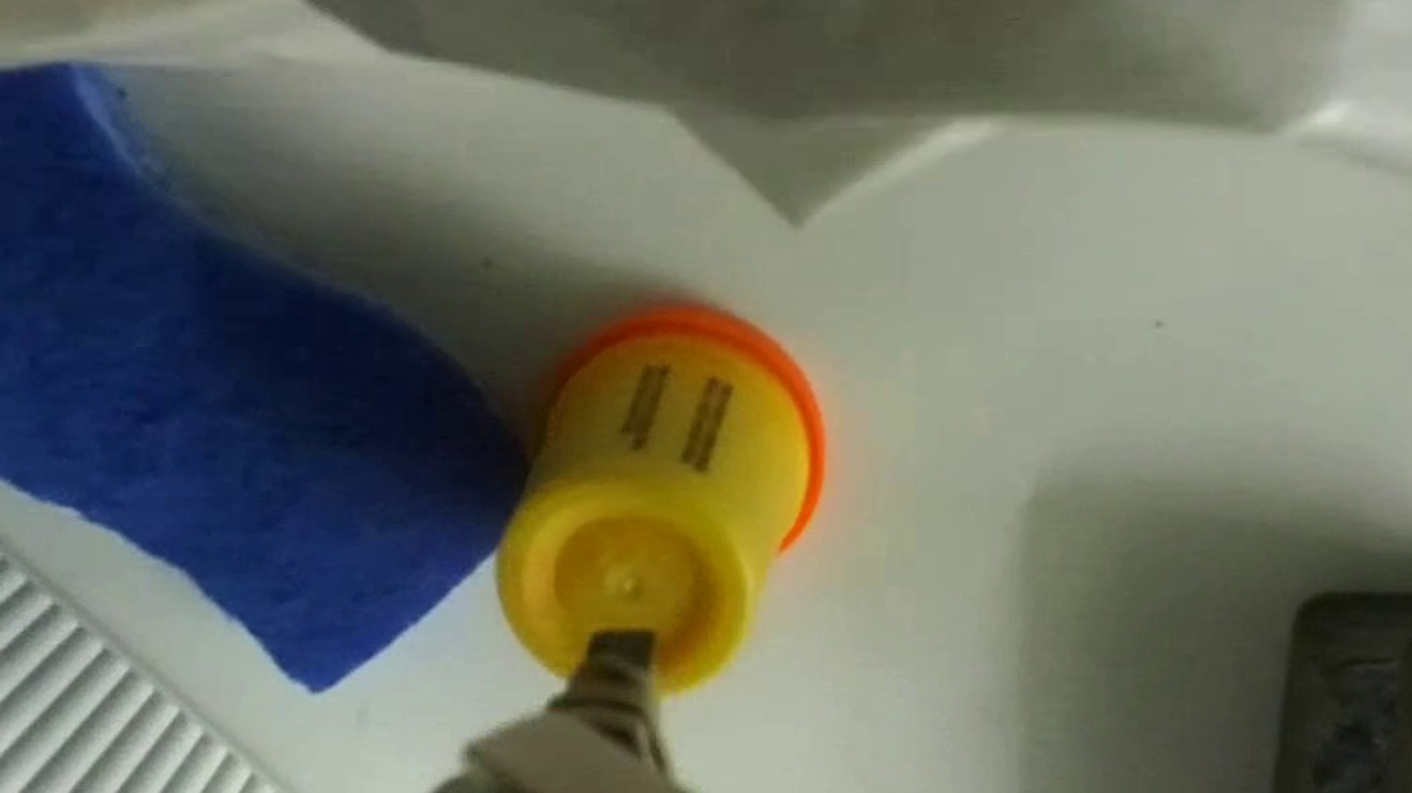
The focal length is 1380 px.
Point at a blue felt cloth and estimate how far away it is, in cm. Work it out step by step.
Location: (194, 394)
Edge pixels: (61, 504), (258, 258)
Size in pixels = sqrt((258 - 61)^2 + (504 - 258)^2) = 315 px
True size ≈ 5.5 cm
Depth = focal length * true size / size in pixels = 1380 * 5.5 / 315 = 24.1 cm
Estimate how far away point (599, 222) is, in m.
0.230
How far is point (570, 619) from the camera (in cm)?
20.1
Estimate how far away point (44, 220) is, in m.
0.220
